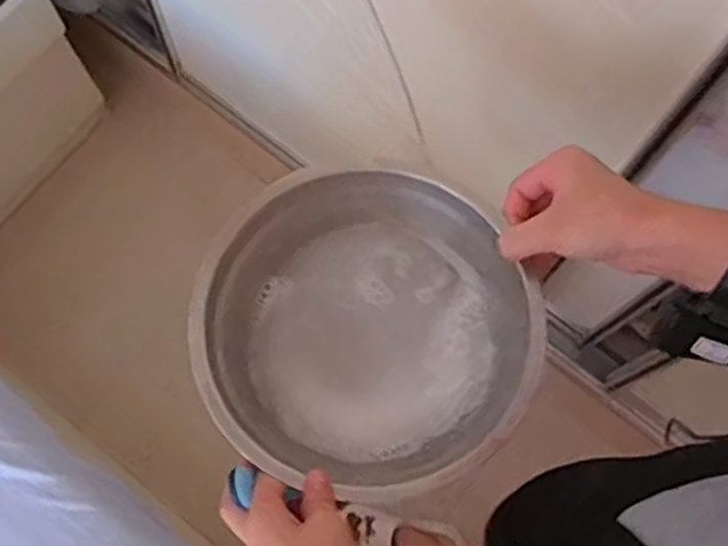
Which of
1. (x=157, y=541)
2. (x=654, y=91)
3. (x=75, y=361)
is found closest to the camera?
(x=654, y=91)

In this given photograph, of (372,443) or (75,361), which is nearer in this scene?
(372,443)

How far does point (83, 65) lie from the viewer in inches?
58.28

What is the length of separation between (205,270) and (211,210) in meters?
1.158

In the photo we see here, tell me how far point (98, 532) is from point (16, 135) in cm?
99.1

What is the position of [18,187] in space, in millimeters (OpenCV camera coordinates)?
(-682, -167, 1522)

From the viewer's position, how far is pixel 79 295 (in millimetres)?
1594

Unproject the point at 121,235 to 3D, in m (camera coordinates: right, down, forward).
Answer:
(-0.511, -0.077, 1.619)

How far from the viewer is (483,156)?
0.817 m

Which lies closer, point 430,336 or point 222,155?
point 430,336

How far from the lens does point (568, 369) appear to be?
1218 millimetres

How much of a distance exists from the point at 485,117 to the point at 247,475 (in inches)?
17.65

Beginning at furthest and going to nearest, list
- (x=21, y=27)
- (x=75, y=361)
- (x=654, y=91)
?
(x=75, y=361) > (x=21, y=27) > (x=654, y=91)

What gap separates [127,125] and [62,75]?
148 mm

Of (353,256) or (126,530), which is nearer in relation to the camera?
(353,256)

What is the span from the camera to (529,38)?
63.0 centimetres

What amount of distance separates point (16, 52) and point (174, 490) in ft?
2.986

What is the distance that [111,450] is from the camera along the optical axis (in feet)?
5.135

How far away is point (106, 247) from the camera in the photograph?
161.2 centimetres

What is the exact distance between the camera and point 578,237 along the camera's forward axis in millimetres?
464

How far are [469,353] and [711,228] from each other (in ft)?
0.590

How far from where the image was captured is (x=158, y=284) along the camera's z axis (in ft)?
5.416

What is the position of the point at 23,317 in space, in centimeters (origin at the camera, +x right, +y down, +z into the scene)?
(-68.8, 9.2, 154.0)
